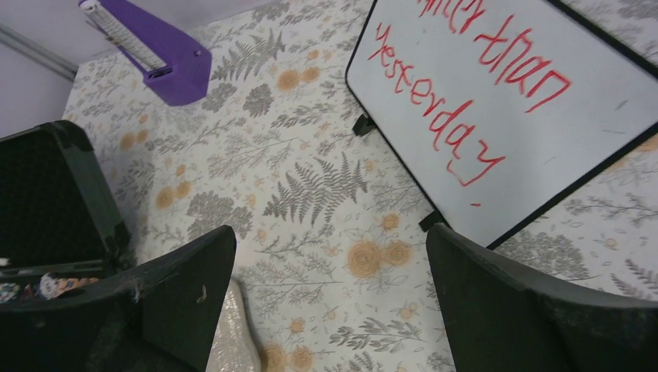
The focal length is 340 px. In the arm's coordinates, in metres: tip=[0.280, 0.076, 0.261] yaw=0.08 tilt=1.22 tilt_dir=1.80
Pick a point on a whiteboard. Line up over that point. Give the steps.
Whiteboard: at (540, 108)
Where the gripper would land: (421, 272)
Offset right in the image ≈ 0.120 m
Offset up in the image ≈ 0.112 m
Image right, in the arm's axes = (cos(yaw), sin(yaw)) = (cos(0.08), sin(0.08)) = (0.997, 0.080)
Image up, in the arm's axes = (-sin(yaw), cos(yaw)) = (-0.080, 0.997)
Move = offset right * image right + offset up * image up = 0.120 * (0.997, 0.080) + 0.112 * (-0.080, 0.997) = (0.111, 0.121) m
New position = tip + move = (0.280, 0.076) + (0.111, 0.121) = (0.391, 0.197) m
Distance to move = sqrt(0.111^2 + 0.121^2) = 0.164 m
Already lined up (within 0.02 m)? 0.164 >= 0.02, so no
